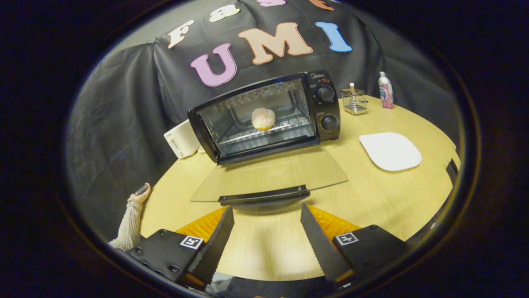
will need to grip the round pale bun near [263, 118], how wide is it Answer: Approx. 5.8 cm.
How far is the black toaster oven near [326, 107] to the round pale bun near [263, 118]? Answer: Approx. 14.9 cm.
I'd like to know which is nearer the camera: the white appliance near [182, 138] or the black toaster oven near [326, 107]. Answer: The black toaster oven.
